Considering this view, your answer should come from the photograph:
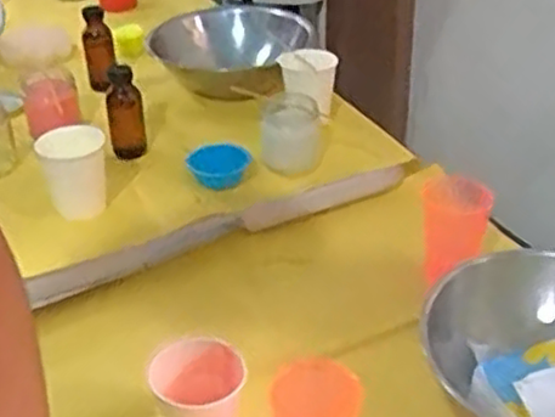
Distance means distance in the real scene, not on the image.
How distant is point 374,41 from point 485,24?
0.285 m

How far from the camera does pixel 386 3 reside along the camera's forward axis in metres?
1.808

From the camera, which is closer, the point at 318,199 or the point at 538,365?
the point at 538,365

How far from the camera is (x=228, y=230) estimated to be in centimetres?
92.3

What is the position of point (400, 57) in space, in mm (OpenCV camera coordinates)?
(291, -357, 1853)

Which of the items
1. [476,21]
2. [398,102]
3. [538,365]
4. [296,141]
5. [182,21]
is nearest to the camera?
[538,365]

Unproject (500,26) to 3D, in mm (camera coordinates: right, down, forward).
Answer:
(475, -388, 1653)

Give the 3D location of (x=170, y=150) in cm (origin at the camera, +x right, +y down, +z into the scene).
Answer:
(-13.5, -7.4, 100.1)

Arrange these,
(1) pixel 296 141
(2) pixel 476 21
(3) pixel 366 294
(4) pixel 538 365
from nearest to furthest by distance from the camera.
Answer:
(4) pixel 538 365 < (3) pixel 366 294 < (1) pixel 296 141 < (2) pixel 476 21

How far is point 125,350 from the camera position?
78.0 cm

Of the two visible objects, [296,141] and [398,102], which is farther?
[398,102]

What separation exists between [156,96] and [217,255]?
315 millimetres

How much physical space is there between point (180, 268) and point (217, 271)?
4.6 centimetres

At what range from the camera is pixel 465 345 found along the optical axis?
71.5 centimetres

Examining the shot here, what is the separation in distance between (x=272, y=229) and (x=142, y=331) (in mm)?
201

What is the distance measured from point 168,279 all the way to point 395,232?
0.834 feet

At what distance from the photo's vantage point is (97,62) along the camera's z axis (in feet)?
3.669

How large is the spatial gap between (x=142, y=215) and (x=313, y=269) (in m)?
0.199

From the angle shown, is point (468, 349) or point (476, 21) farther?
point (476, 21)

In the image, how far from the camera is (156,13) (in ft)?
5.008

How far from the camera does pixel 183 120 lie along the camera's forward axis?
1.073 metres

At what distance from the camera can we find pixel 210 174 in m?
0.886

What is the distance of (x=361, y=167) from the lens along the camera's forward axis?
995 mm
